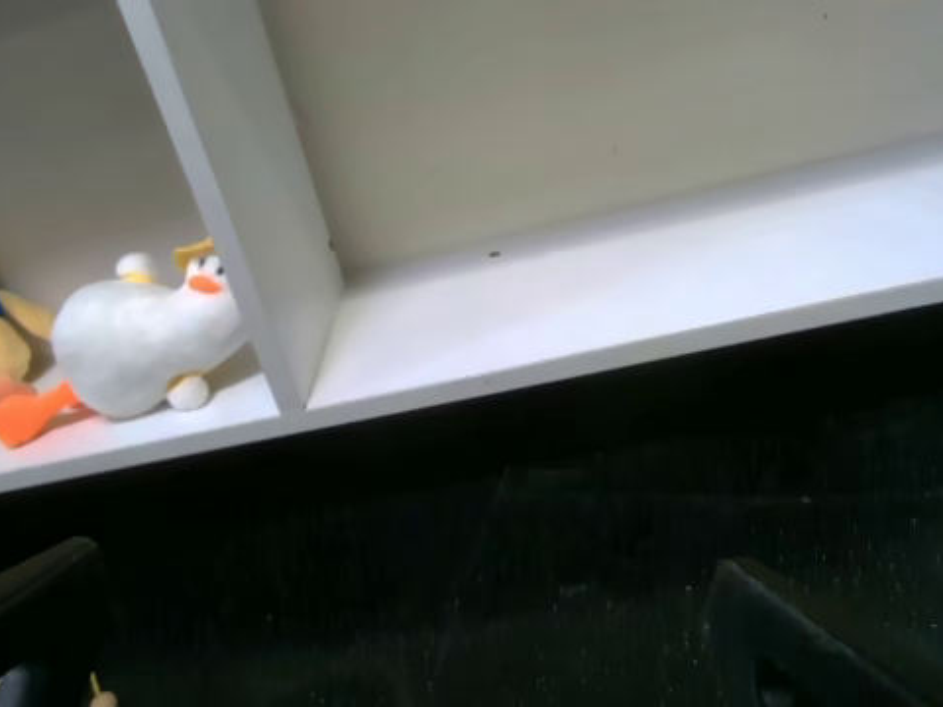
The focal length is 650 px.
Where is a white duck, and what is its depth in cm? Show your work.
Position in the image: (146, 334)
Opposite edges: (97, 283), (124, 418)
Span in pixels = √((124 - 97)² + (418 - 283)²) = 138 px
Real span ≈ 7.5 cm
Distance = focal length · real span / span in pixels = 650 · 7.5 / 138 = 35.3 cm
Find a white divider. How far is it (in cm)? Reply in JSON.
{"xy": [203, 46], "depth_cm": 29.2}
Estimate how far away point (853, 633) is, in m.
0.074
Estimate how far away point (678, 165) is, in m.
0.454
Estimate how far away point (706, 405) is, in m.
0.379
